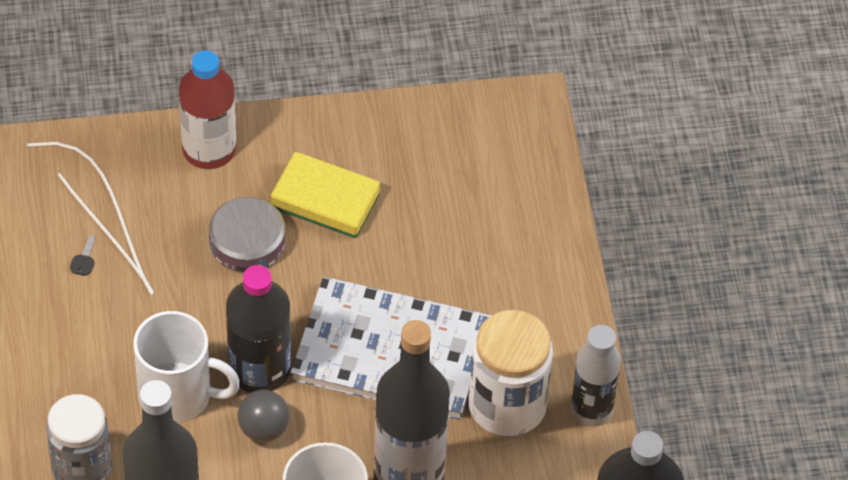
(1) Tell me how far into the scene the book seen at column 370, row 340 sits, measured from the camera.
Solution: Around 3.59m
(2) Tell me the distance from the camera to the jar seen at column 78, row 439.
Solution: Around 3.41m
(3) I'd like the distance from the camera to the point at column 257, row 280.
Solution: Around 3.44m
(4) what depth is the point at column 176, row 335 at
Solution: Around 3.54m
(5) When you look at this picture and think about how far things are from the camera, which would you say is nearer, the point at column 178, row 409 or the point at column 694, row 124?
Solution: The point at column 178, row 409
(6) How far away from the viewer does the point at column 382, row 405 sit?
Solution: Around 3.34m
